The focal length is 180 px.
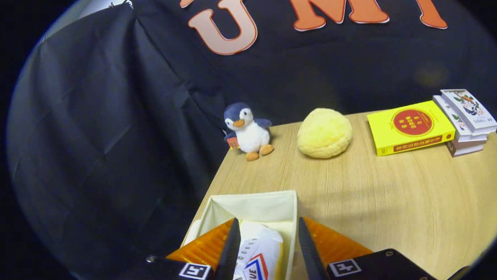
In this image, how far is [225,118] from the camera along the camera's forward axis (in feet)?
1.995

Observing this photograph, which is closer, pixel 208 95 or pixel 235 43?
pixel 235 43

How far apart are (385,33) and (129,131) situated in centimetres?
117.0

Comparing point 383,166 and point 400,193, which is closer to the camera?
point 400,193

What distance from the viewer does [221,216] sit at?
0.359 m

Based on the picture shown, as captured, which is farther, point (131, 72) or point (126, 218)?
point (131, 72)

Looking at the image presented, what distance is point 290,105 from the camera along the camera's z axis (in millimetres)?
796

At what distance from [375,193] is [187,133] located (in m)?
0.920

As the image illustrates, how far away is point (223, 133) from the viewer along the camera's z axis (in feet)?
3.673

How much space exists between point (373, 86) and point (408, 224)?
1.899 ft

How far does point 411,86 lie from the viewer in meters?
0.456

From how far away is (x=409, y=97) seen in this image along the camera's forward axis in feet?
1.602

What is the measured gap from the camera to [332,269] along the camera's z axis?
58 millimetres

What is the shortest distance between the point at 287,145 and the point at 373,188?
354 millimetres

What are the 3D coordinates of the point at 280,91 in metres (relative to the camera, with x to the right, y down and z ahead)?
(0.141, -0.249, 0.766)

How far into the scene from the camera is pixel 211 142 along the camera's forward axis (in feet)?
3.572

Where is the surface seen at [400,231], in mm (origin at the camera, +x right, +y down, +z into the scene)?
(318, 223, 227)
